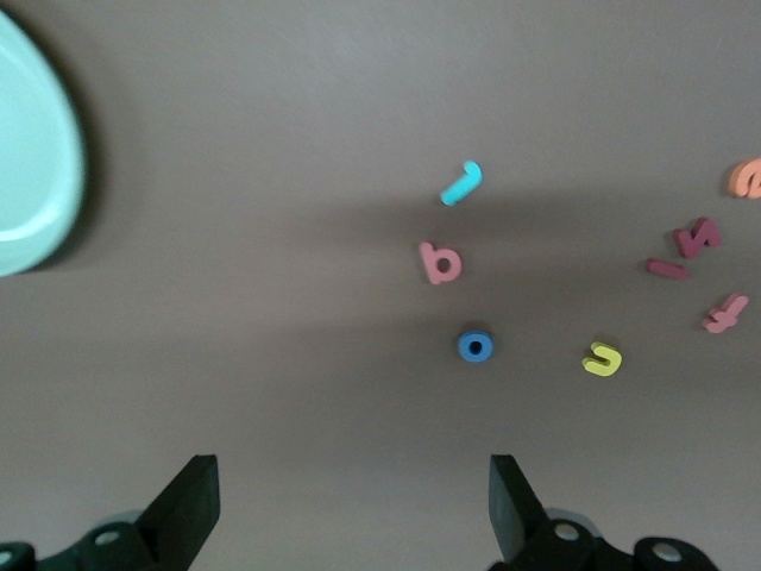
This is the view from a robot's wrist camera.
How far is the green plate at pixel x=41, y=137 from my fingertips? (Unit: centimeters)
Distance is 31.7 cm.
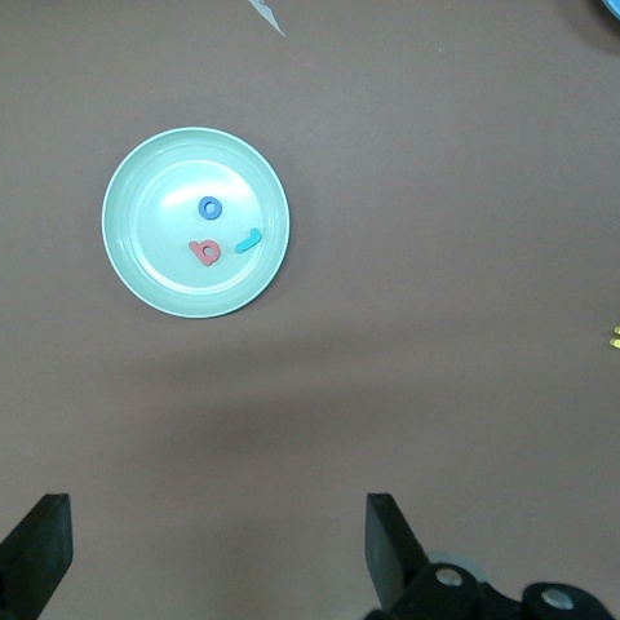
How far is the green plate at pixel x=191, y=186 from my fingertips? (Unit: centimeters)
Distance is 42.6 cm.
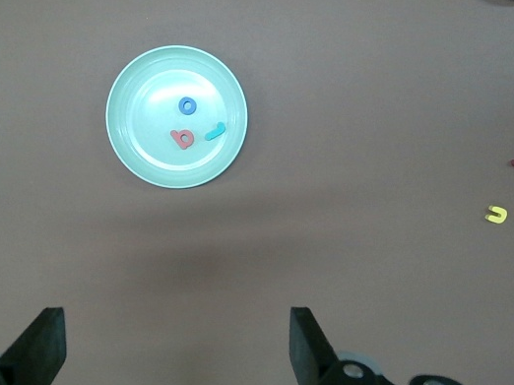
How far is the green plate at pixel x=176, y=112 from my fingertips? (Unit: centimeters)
Distance is 41.2 cm.
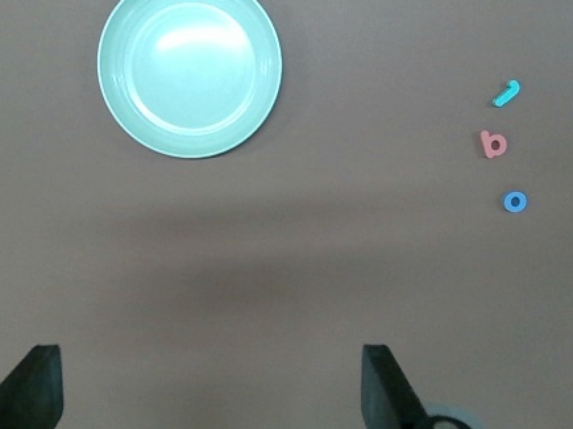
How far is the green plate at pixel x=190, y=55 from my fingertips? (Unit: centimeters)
Distance is 43.8 cm.
